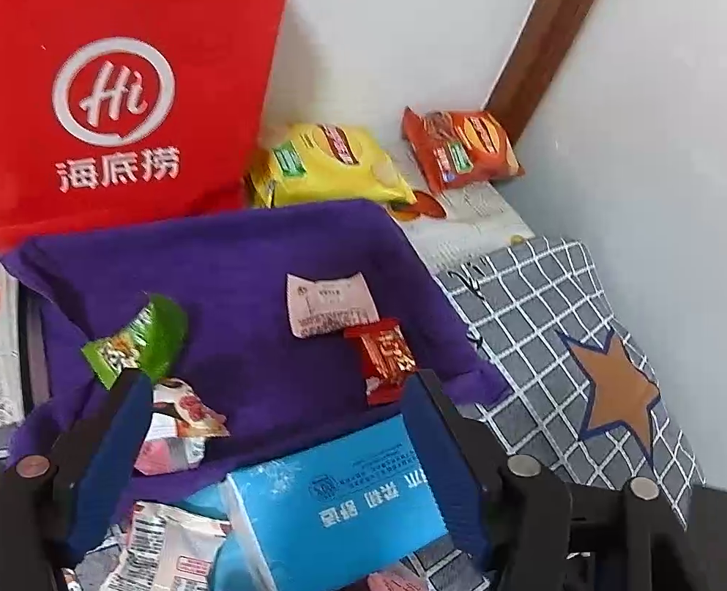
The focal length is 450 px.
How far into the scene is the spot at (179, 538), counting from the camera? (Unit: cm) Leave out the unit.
22.5
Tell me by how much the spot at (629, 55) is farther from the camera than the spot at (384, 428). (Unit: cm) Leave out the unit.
20.2
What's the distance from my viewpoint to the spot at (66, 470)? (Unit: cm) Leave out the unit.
6.5
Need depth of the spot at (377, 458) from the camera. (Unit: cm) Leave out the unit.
25.9
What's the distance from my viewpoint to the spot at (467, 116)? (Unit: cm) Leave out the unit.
59.8
